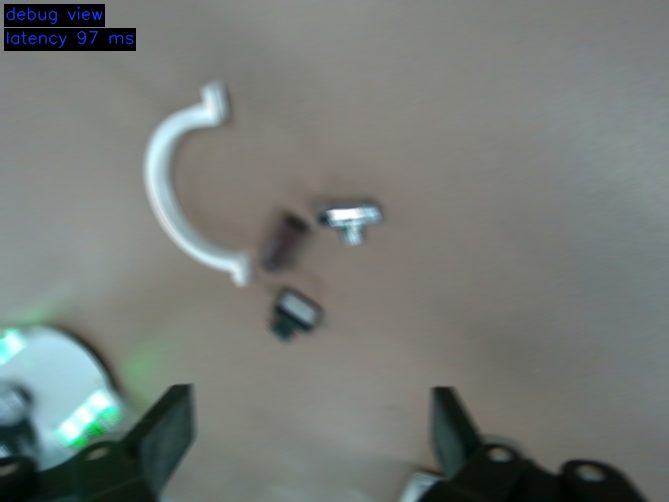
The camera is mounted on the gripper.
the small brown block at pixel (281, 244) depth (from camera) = 16 inches.
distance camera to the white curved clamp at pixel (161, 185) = 17 inches.
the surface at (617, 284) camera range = 15 inches.
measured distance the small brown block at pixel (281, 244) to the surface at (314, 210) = 2 inches.
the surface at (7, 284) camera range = 22 inches.
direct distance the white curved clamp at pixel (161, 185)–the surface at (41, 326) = 14 inches.
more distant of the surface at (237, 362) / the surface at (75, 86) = The surface at (237, 362).
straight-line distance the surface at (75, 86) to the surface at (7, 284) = 13 inches.
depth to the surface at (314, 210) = 16 inches.
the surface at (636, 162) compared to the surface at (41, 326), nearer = The surface at (636, 162).
